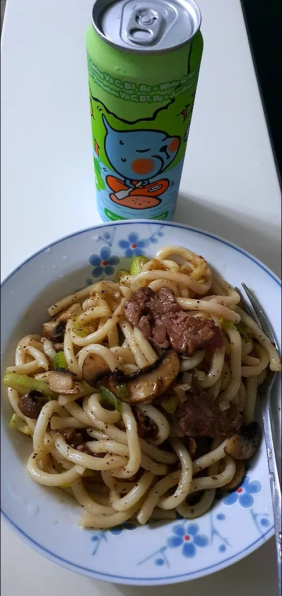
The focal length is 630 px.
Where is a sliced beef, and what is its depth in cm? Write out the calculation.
Position in the image: (170, 322)
Edges: (127, 300), (221, 347)
Span in pixels = √((221 − 127)² + (347 − 300)²) = 105 px
True span ≈ 6.6 cm
Distance from the camera = focal length × true span ÷ span in pixels = 630 × 6.6 ÷ 105 = 39.6 cm
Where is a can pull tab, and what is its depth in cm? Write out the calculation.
Position in the image: (143, 26)
Edges: (133, 42), (155, 10)
Span in pixels = √((155 − 133)² + (42 − 10)²) = 39 px
True span ≈ 2.2 cm
Distance from the camera = focal length × true span ÷ span in pixels = 630 × 2.2 ÷ 39 = 35.5 cm
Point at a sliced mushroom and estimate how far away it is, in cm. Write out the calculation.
Position in the image: (147, 381)
Edges: (115, 394), (179, 366)
Span in pixels = √((179 − 115)² + (394 − 366)²) = 70 px
True span ≈ 4.2 cm
Distance from the camera = focal length × true span ÷ span in pixels = 630 × 4.2 ÷ 70 = 37.8 cm
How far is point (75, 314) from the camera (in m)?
0.44
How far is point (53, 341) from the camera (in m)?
0.43
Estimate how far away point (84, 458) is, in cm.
38.4
